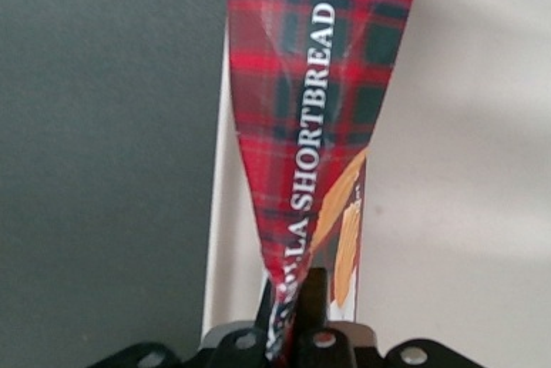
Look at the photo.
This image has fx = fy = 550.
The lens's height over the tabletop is 229 mm.
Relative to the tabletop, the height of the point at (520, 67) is 0 mm.
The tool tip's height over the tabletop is 75 mm.
